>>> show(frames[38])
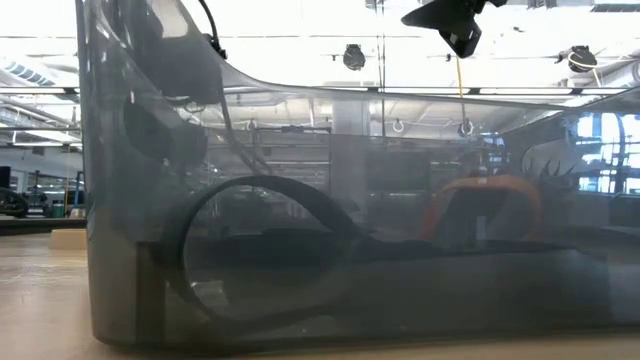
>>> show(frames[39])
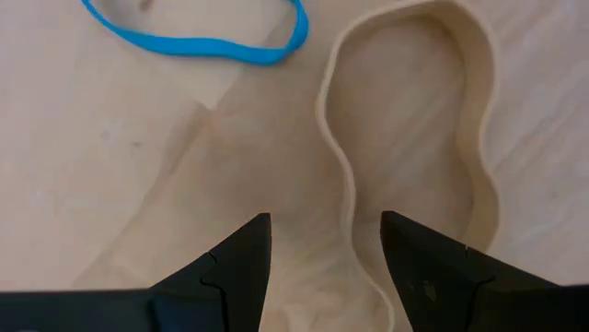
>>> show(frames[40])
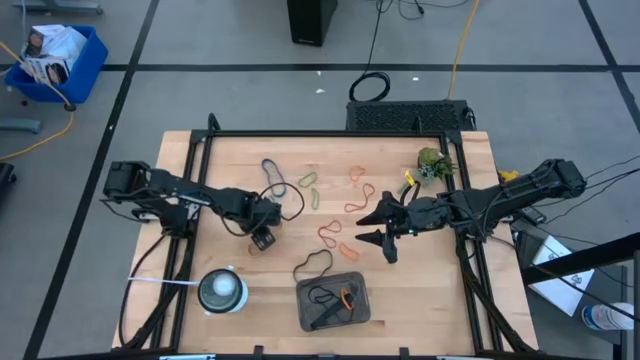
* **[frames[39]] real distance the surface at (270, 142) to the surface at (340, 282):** 0.064 m
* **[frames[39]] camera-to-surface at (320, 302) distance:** 0.123 m
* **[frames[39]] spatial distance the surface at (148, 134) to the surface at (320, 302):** 0.094 m
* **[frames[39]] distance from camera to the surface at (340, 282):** 0.121 m
